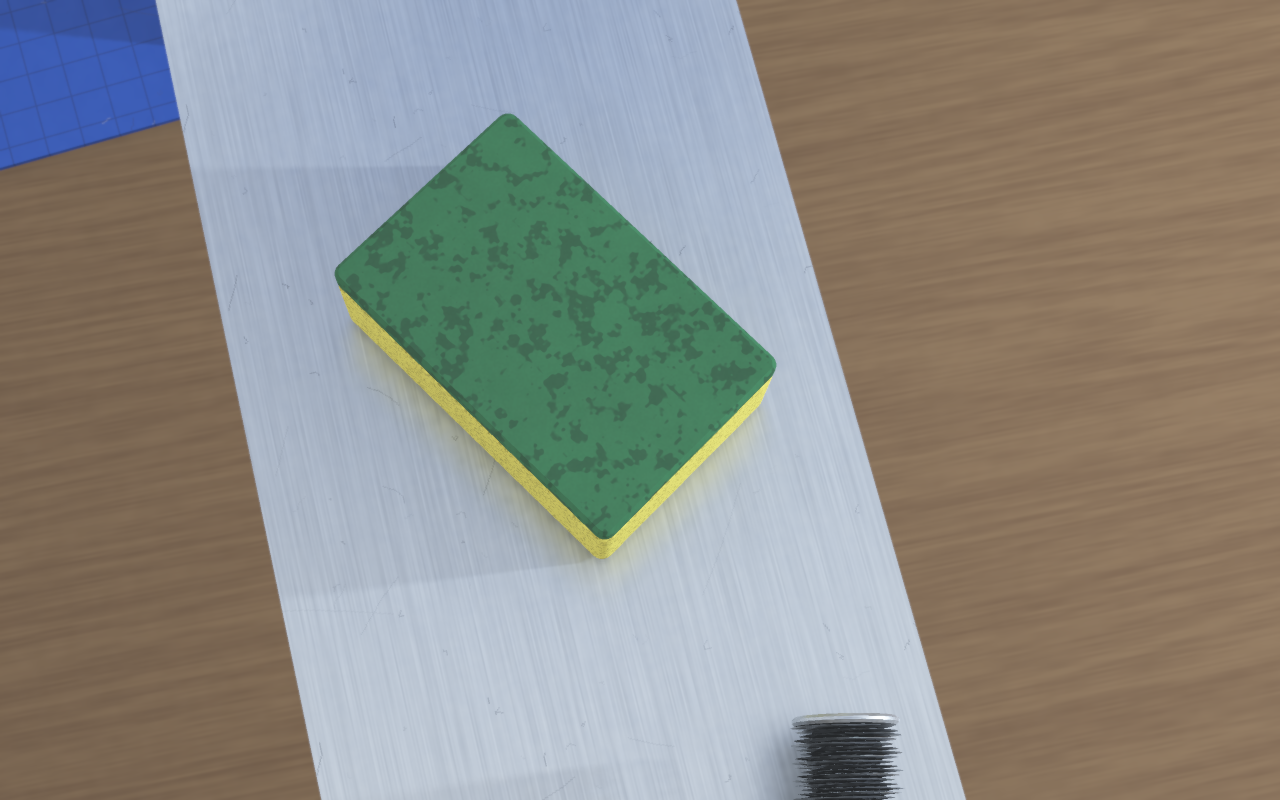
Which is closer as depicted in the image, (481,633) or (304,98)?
(481,633)

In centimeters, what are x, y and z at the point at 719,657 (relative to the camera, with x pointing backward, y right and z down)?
(-46.0, 2.0, 6.4)

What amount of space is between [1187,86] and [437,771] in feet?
1.585

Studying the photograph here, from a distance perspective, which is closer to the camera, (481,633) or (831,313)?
(481,633)

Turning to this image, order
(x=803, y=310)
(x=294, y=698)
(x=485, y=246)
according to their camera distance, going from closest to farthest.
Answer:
(x=485, y=246)
(x=803, y=310)
(x=294, y=698)

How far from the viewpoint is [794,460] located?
47.3 centimetres

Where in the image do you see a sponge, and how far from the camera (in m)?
[554,334], 0.442 m

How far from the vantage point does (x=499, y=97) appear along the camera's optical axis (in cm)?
49.4

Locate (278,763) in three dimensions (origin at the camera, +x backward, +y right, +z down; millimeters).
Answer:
(-691, -136, 136)

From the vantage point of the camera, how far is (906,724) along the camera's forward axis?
45.8 cm

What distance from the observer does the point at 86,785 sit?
68.6 cm

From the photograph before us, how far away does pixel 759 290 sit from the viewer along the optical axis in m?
0.484

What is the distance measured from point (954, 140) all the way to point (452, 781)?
0.413 m

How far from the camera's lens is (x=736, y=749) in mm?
455

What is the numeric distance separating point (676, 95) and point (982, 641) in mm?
305

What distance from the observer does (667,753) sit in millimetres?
454

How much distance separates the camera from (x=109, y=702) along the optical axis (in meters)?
0.694

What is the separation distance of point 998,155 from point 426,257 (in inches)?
15.05
